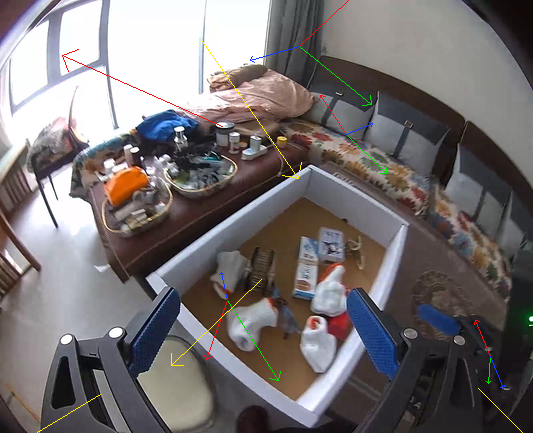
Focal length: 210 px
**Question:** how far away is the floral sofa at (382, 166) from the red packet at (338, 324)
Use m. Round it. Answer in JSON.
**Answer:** {"estimate_m": 1.04}

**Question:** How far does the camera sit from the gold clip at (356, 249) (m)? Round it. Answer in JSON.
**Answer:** {"estimate_m": 0.45}

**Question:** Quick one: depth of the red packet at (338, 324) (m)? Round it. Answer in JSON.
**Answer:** {"estimate_m": 0.33}

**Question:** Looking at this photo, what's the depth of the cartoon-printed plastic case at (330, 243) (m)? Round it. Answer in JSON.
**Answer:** {"estimate_m": 0.44}

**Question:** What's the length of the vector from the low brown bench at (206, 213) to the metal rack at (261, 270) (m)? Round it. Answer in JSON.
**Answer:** {"estimate_m": 0.35}

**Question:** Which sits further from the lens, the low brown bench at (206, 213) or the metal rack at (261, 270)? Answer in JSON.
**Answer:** {"estimate": "low brown bench"}

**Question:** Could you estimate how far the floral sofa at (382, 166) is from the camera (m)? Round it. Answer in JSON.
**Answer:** {"estimate_m": 1.00}

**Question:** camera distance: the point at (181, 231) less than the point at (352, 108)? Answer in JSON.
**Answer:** {"estimate": true}

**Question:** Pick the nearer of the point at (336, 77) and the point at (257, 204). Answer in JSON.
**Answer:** {"estimate": "point at (257, 204)"}

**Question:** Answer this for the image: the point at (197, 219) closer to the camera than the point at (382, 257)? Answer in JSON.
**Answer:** {"estimate": false}

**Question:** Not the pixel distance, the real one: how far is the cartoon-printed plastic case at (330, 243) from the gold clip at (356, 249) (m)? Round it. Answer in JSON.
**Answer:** {"estimate_m": 0.08}

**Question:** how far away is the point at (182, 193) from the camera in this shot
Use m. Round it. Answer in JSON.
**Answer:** {"estimate_m": 0.62}

